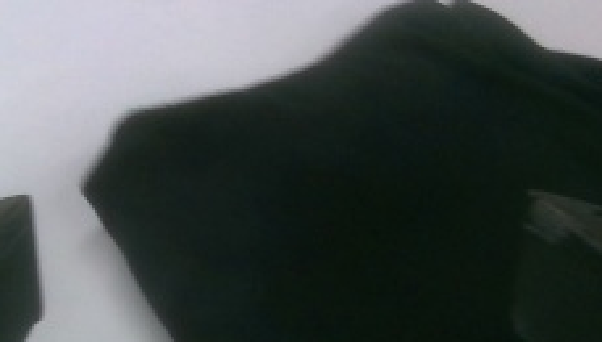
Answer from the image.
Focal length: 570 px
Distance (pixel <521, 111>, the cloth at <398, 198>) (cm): 6.6
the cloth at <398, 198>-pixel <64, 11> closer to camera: cloth at <398, 198>
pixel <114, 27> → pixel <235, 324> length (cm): 13.6
